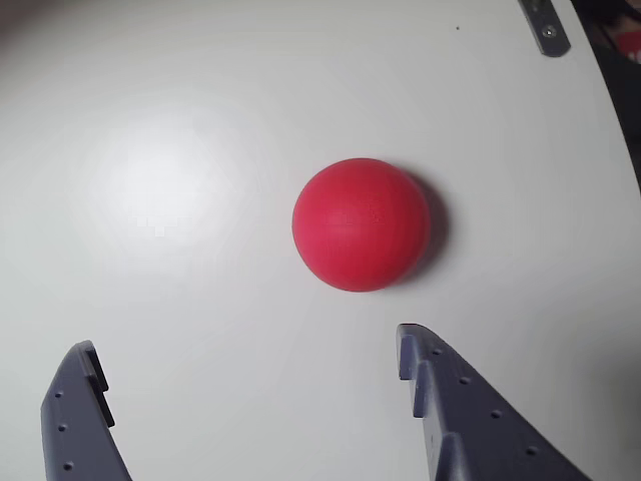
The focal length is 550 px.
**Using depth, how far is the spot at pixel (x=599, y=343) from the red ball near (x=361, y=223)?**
About 160 millimetres, straight-line.

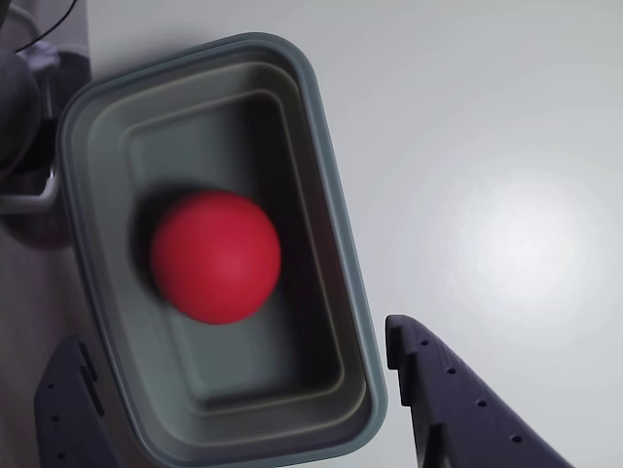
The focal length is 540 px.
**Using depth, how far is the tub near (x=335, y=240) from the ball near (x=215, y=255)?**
About 55 millimetres, straight-line.

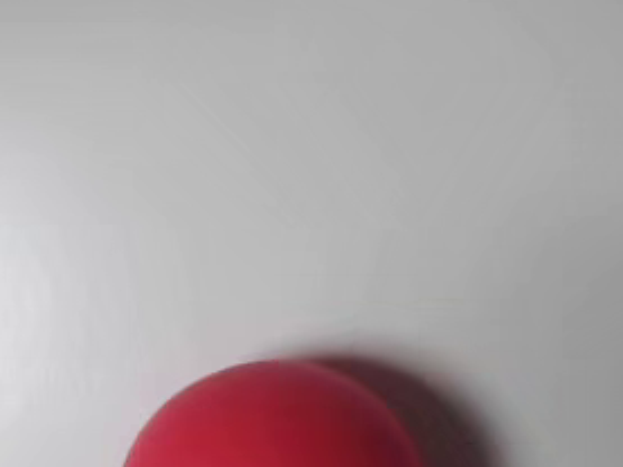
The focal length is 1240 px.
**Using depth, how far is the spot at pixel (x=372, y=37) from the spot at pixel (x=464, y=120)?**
About 27 millimetres, straight-line.

